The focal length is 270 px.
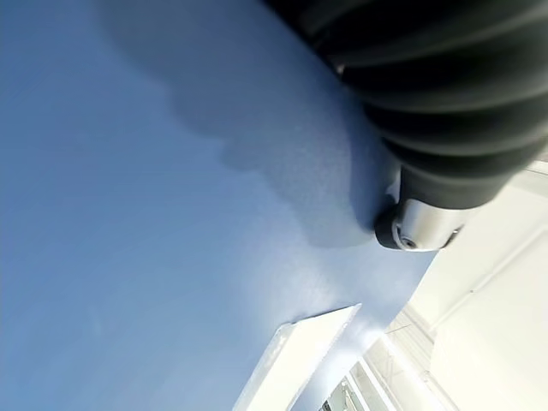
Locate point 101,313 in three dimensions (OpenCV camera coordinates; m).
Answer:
(-0.047, 0.025, 0.069)

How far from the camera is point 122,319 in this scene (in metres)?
0.073

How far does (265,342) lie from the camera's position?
11.7 centimetres

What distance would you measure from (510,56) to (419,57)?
0.54 inches

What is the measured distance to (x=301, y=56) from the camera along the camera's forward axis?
0.063 m

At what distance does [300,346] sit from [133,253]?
0.100 m

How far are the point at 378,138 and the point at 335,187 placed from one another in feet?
0.068

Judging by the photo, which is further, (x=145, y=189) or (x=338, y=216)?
(x=338, y=216)

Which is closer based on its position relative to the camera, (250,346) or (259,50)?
(259,50)

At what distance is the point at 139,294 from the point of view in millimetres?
72

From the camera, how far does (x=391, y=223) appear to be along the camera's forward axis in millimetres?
101

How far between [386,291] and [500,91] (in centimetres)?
12.9

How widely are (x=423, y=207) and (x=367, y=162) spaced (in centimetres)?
2.3

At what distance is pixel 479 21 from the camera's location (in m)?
0.038

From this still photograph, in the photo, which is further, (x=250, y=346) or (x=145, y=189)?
(x=250, y=346)

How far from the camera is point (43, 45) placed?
43mm

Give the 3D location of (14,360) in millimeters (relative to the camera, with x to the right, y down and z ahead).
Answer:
(-66, 36, 65)

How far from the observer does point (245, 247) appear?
8.4cm

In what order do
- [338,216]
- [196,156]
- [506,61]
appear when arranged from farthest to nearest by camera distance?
[338,216] → [196,156] → [506,61]

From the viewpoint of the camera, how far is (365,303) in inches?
5.78

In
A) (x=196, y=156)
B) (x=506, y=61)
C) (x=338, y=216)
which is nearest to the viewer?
(x=506, y=61)

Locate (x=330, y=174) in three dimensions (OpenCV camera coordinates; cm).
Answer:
(1.6, -1.4, 8.4)

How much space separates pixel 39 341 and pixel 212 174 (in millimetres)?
60
